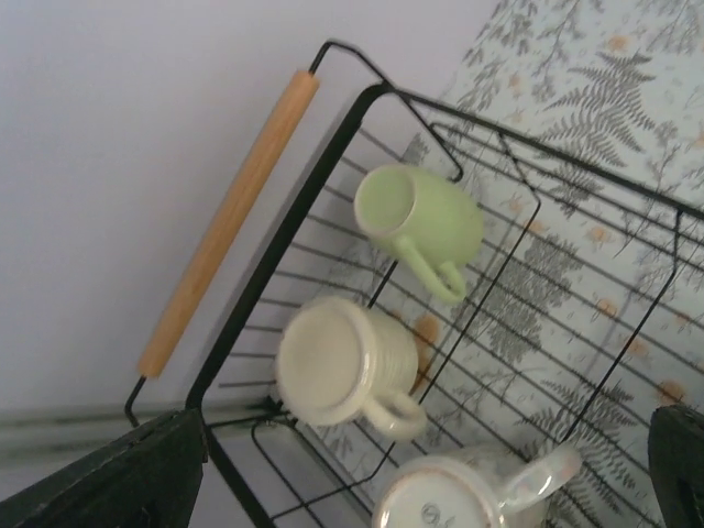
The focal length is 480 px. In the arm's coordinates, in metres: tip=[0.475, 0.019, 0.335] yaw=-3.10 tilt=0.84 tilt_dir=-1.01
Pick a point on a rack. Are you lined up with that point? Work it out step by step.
Rack: at (572, 327)
Going straight down, the gripper lands at: (628, 401)
Error right in the image ≈ -0.037 m
Error up in the image ≈ 0.060 m
Image right, in the arm's axes = (cos(yaw), sin(yaw)) = (cos(-3.10), sin(-3.10)) = (-0.999, -0.042)
Image up, in the arm's axes = (-sin(yaw), cos(yaw)) = (0.042, -0.999)
Move = error right × image right + error up × image up = -0.037 × (-0.999, -0.042) + 0.060 × (0.042, -0.999) = (0.039, -0.058) m
Goal = tip + move = (0.475, 0.019) + (0.039, -0.058) = (0.514, -0.039) m
Distance to move = √(0.039² + (-0.058)²) = 0.070 m
Lined up (within 0.02 m)? 0.070 ≥ 0.02, so no
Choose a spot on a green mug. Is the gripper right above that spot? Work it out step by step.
Green mug: at (417, 215)
Going straight down, the gripper lands at: (628, 401)
Error right in the image ≈ -0.115 m
Error up in the image ≈ 0.134 m
Image right, in the arm's axes = (cos(yaw), sin(yaw)) = (cos(-3.10), sin(-3.10)) = (-0.999, -0.042)
Image up, in the arm's axes = (-sin(yaw), cos(yaw)) = (0.042, -0.999)
Move = error right × image right + error up × image up = -0.115 × (-0.999, -0.042) + 0.134 × (0.042, -0.999) = (0.121, -0.129) m
Goal = tip + move = (0.475, 0.019) + (0.121, -0.129) = (0.596, -0.110) m
Distance to move = √(0.121² + (-0.129)²) = 0.177 m
Lined up (within 0.02 m)? 0.177 ≥ 0.02, so no
